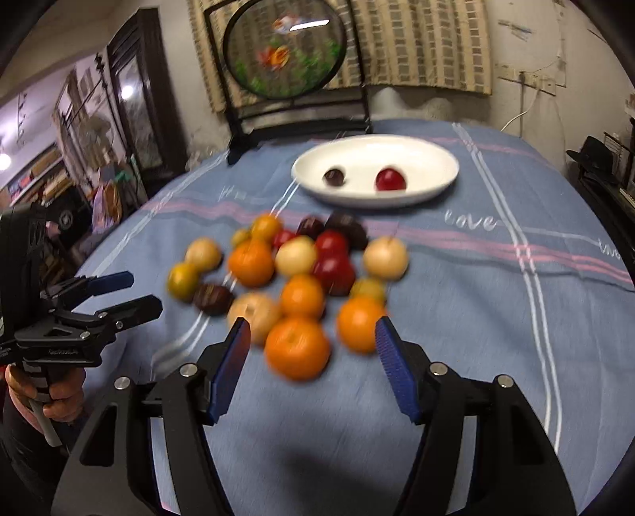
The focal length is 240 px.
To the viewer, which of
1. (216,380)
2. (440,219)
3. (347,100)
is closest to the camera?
(216,380)

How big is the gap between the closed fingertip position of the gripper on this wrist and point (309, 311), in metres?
0.049

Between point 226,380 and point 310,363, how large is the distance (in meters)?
0.077

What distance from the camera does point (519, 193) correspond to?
257mm

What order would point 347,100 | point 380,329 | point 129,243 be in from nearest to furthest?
point 380,329 → point 129,243 → point 347,100

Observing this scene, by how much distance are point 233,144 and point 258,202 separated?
308 mm

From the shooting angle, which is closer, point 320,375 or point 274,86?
point 320,375

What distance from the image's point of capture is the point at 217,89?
1.062m

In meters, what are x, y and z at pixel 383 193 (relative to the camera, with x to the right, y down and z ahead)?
(0.076, -0.073, 0.255)

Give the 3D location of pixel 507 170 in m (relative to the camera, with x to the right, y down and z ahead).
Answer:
(0.335, -0.153, 0.303)

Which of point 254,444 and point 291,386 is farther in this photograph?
point 291,386

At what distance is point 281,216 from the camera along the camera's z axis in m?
0.315

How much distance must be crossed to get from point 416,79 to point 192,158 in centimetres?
133.9

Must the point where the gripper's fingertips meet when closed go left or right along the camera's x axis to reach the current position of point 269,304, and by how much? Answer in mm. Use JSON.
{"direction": "left", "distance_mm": 36}

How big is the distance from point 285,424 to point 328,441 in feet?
0.100

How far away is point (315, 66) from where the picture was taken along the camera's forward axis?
0.412 m

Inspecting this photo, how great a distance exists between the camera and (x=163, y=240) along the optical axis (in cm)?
33.6

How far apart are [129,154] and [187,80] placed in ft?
2.581

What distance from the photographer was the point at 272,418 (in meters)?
0.138

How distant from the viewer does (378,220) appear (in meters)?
0.277

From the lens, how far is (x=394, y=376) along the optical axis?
8.5cm

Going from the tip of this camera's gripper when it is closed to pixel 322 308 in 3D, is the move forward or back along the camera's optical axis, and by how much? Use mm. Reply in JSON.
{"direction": "forward", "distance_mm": 55}

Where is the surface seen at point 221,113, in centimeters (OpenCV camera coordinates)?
(-57.0, -89.0, 122.0)

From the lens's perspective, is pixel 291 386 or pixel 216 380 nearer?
pixel 216 380

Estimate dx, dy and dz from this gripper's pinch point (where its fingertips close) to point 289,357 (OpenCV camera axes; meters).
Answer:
(-0.017, 0.026, 0.016)

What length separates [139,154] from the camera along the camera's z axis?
1384 mm

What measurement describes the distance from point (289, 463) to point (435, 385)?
11.1 centimetres
